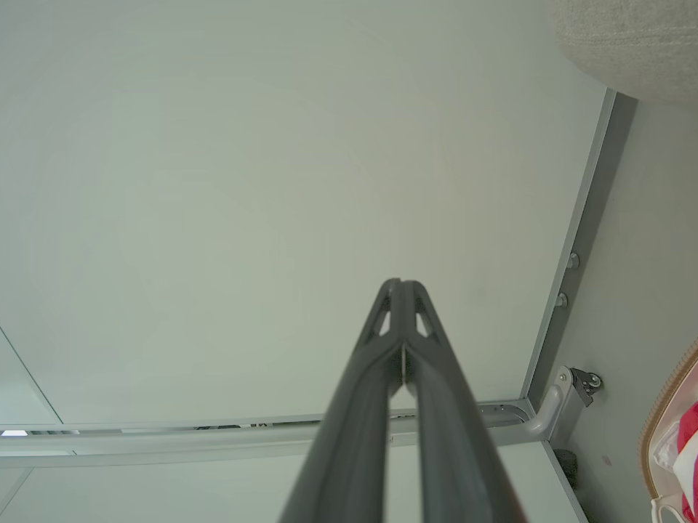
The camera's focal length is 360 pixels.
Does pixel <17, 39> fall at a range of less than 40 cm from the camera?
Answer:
No
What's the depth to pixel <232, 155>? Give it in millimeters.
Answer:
Pixel <232, 155> sits about 622 mm away.
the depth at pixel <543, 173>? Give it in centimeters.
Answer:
Depth: 61.3 cm.
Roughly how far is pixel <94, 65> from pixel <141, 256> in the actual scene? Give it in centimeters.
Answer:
They're about 32.2 cm apart.
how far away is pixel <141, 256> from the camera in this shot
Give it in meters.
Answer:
Roughly 0.711 m from the viewpoint.
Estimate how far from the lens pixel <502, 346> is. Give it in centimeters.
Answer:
81.4 cm.
